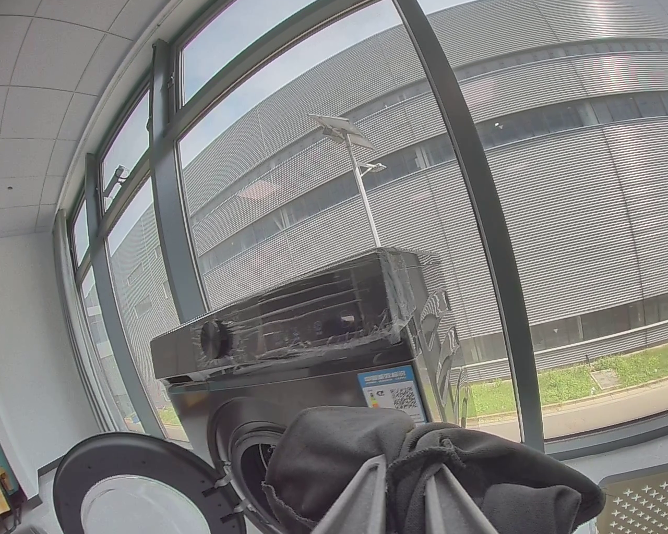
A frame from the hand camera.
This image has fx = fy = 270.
**Question:** Which is the far one, the point at (617, 490) or the point at (620, 256)?
**Answer:** The point at (620, 256)

**Question:** Which is the far one, the point at (239, 324) or the point at (197, 437)?
**Answer:** The point at (197, 437)

**Question:** Which is the far one, the point at (281, 106) or the point at (498, 75)?
**Answer:** The point at (281, 106)

**Question:** Estimate how far from the lens the point at (545, 364) is.
**Answer:** 67.0 centimetres

**Question:** Please determine how far apart the point at (620, 256) and the point at (239, 324) are.
**Answer:** 100.6 centimetres

